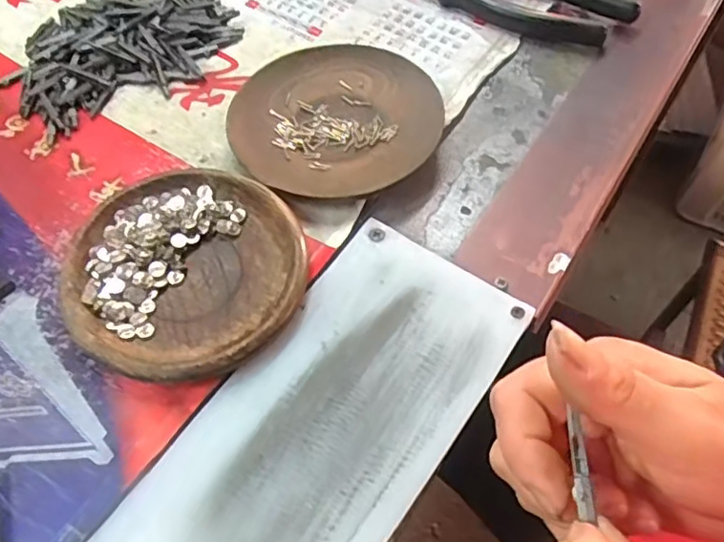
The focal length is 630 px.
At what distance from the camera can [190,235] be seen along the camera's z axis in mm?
311

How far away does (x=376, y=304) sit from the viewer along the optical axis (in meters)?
0.29

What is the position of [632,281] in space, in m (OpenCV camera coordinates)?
(0.456, 0.017, 1.057)

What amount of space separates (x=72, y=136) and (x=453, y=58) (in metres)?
0.23

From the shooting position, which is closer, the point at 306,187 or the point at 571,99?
the point at 306,187

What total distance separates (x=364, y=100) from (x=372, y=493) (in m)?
0.22

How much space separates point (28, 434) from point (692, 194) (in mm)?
1117

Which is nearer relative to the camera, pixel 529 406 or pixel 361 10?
pixel 529 406

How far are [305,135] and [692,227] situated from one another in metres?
0.98

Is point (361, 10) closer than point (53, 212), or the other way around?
point (53, 212)

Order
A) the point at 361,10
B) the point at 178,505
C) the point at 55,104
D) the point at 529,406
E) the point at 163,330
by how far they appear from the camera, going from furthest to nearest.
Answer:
the point at 361,10 → the point at 55,104 → the point at 163,330 → the point at 178,505 → the point at 529,406

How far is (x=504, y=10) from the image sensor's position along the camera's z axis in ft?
1.31

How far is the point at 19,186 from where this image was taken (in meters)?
0.34

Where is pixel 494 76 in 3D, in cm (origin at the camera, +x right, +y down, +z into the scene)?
(8.1, -11.9, 38.3)

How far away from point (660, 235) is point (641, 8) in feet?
2.56

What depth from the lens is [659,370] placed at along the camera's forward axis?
21.6 cm

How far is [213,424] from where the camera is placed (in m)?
0.26

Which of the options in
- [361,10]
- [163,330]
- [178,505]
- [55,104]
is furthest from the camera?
[361,10]

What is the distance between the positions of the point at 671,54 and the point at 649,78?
31 mm

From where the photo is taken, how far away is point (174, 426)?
26.5 cm

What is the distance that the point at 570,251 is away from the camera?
31.7 centimetres

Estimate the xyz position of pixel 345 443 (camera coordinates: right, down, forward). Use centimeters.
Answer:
(-0.7, 7.1, 25.9)

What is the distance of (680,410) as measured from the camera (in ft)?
0.66
